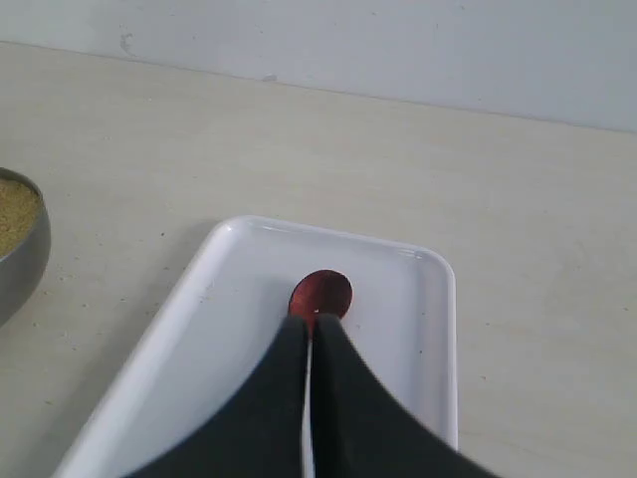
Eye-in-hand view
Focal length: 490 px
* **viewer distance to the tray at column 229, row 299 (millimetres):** 371
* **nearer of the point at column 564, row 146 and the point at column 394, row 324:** point at column 394, row 324
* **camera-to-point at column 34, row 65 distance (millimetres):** 723
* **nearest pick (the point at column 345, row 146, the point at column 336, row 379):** point at column 336, row 379
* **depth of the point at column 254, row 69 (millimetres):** 727
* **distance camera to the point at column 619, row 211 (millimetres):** 511
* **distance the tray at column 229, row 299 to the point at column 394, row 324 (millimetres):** 125
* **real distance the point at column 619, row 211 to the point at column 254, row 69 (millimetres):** 506
